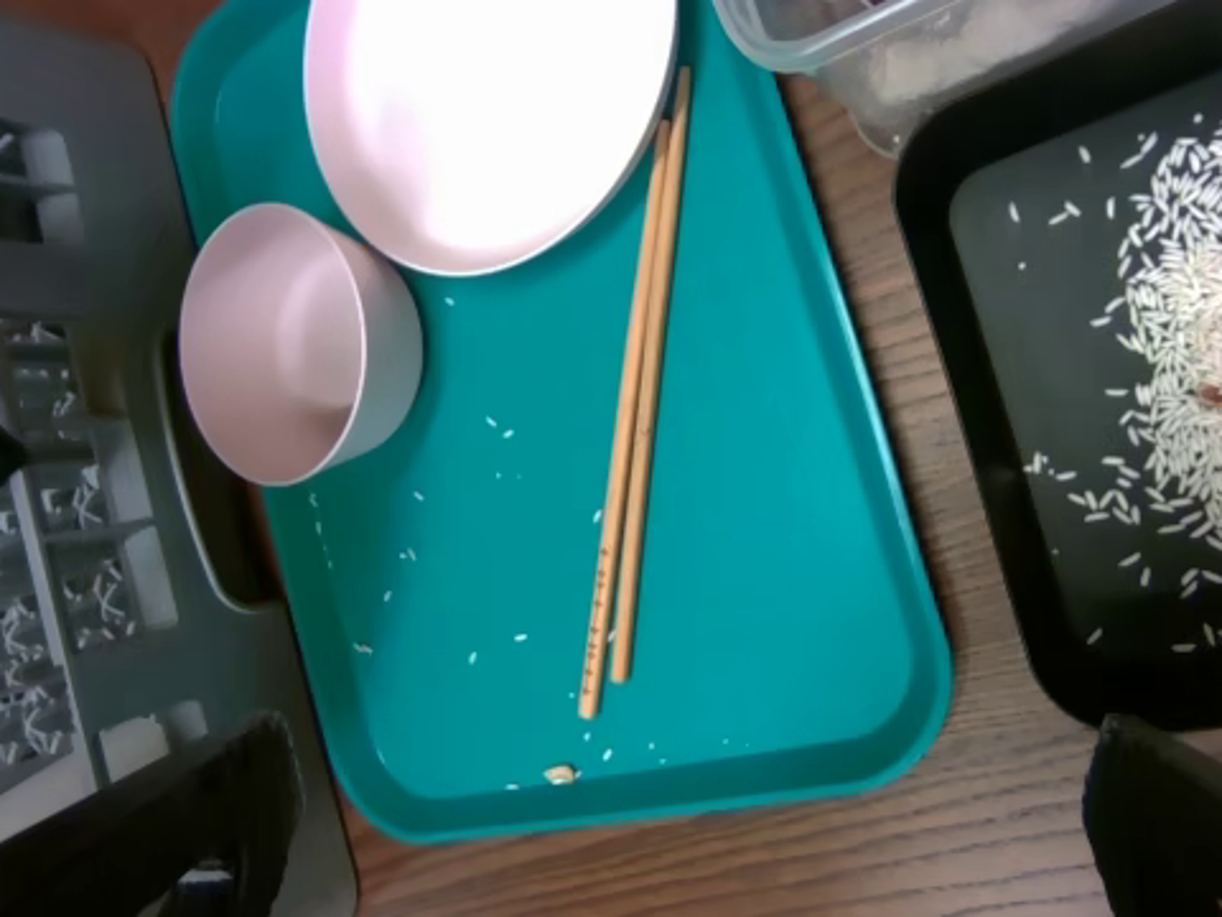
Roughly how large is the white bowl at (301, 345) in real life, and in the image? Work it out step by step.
Physical size ~ 12.2 cm
Opposite edges: (231, 214), (353, 458)
Size in the image = sqrt((353 - 231)**2 + (458 - 214)**2) = 273 px
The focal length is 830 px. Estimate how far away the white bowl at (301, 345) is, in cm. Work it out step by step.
Distance from the camera = focal length * physical size / size in the image = 830 * 12.2 / 273 = 37.1 cm
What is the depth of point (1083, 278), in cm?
25.9
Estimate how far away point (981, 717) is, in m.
0.28
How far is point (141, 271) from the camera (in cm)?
41.4
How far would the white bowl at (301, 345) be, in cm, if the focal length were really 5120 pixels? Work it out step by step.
Distance from the camera = focal length * physical size / size in the image = 5120 * 12.2 / 273 = 228.8 cm
